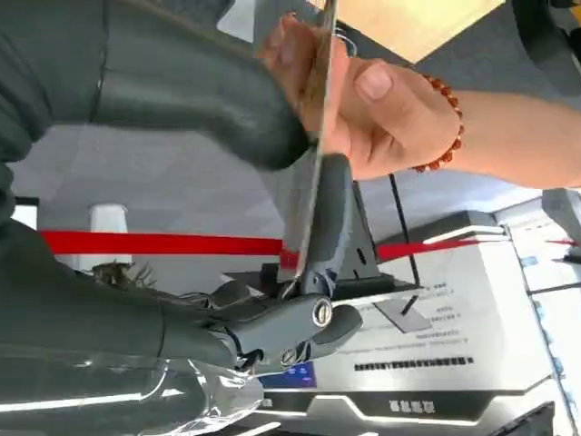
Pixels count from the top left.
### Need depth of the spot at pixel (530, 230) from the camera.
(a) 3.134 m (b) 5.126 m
(b)

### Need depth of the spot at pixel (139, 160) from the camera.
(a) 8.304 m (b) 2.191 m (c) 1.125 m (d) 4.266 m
(b)

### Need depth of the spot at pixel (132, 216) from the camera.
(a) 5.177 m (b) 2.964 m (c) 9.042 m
(b)

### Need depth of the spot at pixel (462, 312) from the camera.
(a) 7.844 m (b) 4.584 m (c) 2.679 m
(b)

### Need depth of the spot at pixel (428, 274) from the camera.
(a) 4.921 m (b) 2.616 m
(a)

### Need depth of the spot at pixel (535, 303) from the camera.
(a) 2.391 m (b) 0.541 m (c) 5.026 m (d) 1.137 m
(c)

